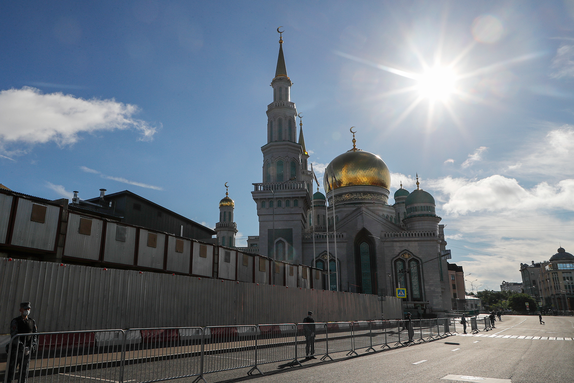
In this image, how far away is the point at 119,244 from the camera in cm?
1794

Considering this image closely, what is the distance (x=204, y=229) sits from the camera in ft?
153

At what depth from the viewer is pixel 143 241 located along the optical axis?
18906 millimetres

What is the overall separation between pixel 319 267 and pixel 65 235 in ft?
116

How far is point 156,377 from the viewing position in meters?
8.09

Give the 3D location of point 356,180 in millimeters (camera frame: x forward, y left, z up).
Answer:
(58219, -10365, 1589)

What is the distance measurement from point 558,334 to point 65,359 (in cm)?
2968

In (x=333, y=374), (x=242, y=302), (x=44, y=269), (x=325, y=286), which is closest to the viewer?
(x=333, y=374)

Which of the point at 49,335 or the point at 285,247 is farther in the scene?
the point at 285,247

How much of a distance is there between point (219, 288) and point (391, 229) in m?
37.4

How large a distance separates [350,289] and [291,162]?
17.1m

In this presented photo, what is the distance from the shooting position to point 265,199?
4709 centimetres

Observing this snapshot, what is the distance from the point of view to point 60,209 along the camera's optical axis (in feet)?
52.2

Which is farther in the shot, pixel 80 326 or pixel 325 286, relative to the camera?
pixel 325 286

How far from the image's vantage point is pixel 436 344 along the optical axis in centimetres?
1845

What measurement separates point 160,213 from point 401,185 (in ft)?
152

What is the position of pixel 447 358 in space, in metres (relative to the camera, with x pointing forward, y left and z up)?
(12.88, -5.33, -5.52)

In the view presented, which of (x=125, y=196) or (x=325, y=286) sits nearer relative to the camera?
(x=125, y=196)

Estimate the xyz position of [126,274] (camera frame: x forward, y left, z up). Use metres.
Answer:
(13.37, 5.54, -2.84)

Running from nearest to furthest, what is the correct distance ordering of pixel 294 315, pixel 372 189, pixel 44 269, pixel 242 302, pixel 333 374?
pixel 333 374, pixel 44 269, pixel 242 302, pixel 294 315, pixel 372 189

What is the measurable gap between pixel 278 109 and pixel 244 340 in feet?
137

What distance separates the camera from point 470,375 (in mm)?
9406

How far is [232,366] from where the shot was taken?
390 inches
